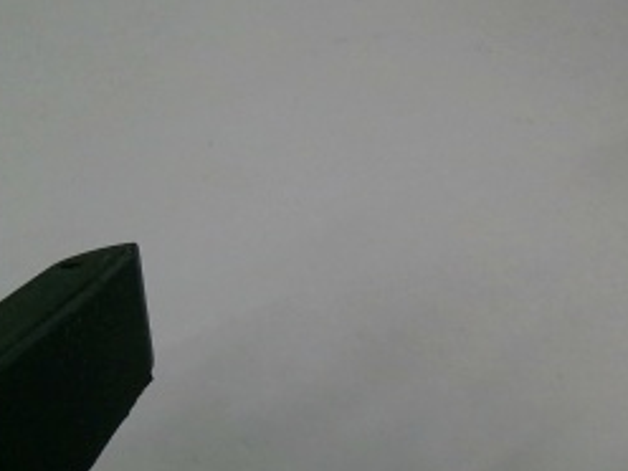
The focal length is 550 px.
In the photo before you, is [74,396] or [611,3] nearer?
[74,396]

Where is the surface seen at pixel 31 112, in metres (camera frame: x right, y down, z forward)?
(-0.115, -0.050, 0.241)

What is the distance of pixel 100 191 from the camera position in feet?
0.692

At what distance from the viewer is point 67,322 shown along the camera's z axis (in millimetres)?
75

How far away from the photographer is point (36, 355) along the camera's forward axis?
0.070 m

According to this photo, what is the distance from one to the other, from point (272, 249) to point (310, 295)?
23 millimetres

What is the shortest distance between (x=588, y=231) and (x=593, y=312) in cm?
4.0

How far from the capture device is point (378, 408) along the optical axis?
154 millimetres

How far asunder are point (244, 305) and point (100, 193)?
74mm

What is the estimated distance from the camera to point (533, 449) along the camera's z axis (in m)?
0.146

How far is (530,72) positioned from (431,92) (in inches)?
2.37

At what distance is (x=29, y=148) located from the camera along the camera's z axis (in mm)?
226

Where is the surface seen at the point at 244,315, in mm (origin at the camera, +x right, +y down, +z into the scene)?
(-21, 25, 175)

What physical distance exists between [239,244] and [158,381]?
0.055 metres

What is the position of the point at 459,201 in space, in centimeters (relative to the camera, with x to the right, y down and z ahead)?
(5.8, -1.3, 21.2)

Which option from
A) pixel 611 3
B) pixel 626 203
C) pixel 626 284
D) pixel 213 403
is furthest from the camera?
pixel 611 3

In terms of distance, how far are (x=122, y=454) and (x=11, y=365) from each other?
9.0cm

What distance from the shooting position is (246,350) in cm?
16.6

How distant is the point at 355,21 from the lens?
0.306 metres

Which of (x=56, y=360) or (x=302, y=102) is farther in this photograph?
(x=302, y=102)

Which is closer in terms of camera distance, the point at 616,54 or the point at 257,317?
the point at 257,317

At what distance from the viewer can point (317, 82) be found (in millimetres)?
264

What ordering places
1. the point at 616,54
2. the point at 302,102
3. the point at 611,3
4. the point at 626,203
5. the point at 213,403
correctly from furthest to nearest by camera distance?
the point at 611,3, the point at 616,54, the point at 302,102, the point at 626,203, the point at 213,403
